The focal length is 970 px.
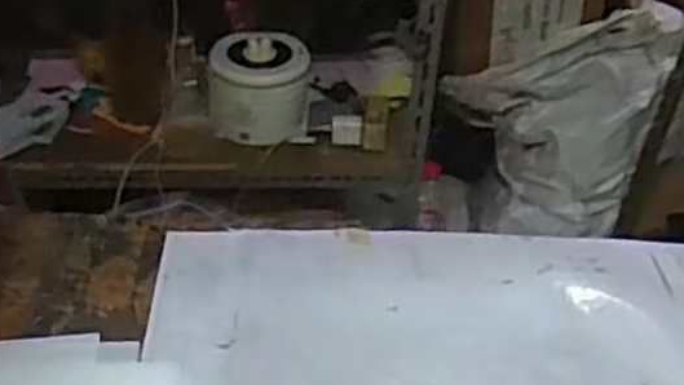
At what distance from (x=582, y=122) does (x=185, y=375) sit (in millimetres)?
1362

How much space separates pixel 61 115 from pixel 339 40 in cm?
66.5

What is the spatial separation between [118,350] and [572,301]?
355 mm

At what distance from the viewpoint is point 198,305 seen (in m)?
0.767

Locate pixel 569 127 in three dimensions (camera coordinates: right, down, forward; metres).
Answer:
(0.439, -0.127, 1.912)

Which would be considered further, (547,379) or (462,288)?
(462,288)

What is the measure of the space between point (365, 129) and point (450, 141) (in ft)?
2.016

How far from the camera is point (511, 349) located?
2.403ft

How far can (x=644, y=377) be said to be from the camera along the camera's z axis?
2.365 feet

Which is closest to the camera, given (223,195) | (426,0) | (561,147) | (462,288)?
(462,288)

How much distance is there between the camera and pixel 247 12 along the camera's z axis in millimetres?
2077

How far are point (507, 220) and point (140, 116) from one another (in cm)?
81.7

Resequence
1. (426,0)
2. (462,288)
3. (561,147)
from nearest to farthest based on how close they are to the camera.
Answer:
1. (462,288)
2. (426,0)
3. (561,147)

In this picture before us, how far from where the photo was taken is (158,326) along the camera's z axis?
2.454ft

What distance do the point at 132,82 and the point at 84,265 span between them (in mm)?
960

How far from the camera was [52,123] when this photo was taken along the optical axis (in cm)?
173.0

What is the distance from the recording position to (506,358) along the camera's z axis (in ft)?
2.381

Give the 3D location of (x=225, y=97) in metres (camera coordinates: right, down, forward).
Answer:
(-0.202, -0.165, 1.674)

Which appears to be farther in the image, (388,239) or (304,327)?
(388,239)

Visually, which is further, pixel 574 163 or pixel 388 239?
pixel 574 163

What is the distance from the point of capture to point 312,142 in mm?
1723

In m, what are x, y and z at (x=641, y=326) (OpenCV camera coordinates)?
(0.230, 0.103, 0.763)

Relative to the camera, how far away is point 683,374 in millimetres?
728
